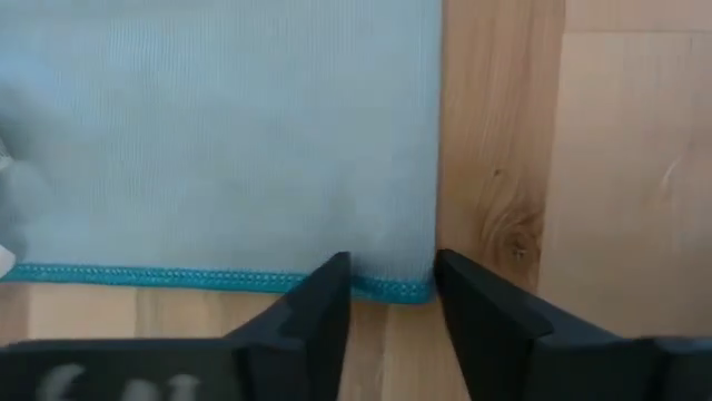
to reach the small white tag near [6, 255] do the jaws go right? No.
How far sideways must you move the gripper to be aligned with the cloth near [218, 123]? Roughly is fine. Left: 5 cm.
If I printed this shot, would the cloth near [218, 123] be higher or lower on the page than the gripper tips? Higher.
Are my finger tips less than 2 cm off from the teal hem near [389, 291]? Yes.
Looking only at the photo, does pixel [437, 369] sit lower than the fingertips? Yes.
